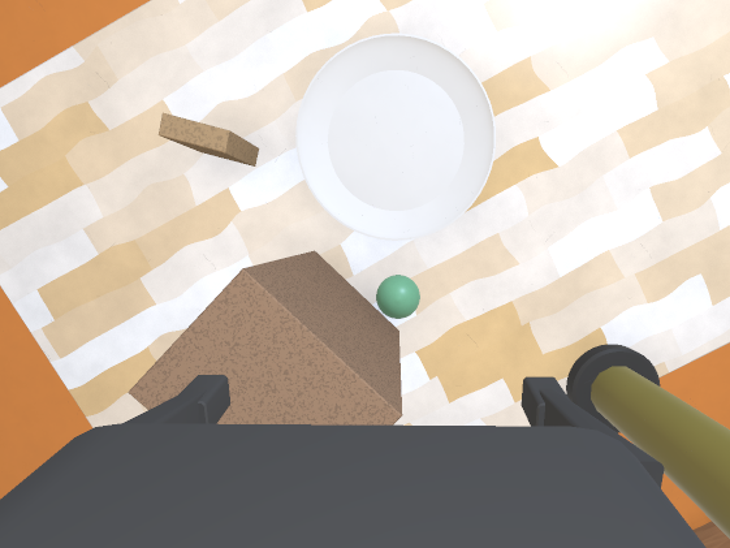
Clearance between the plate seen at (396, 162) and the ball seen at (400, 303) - 1.3 inches
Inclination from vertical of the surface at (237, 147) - 0 deg
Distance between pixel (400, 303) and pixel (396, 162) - 5.5 inches
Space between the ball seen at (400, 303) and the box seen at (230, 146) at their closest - 6.6 inches
